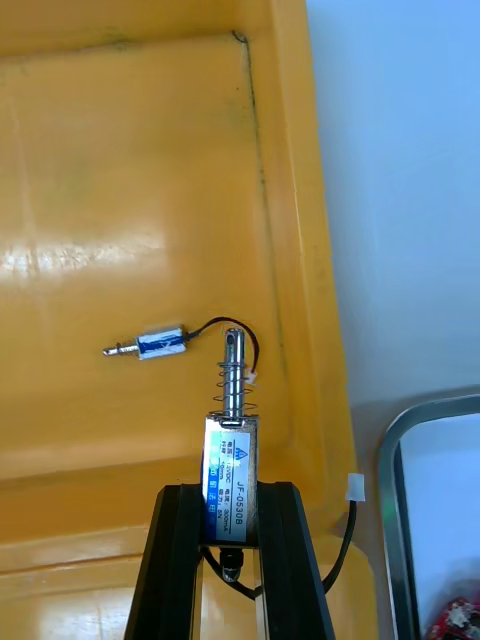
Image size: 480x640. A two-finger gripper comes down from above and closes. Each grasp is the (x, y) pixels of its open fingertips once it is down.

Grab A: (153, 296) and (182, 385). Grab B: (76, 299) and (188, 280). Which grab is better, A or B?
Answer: A

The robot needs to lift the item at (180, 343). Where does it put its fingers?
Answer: [[156, 312], [168, 369]]

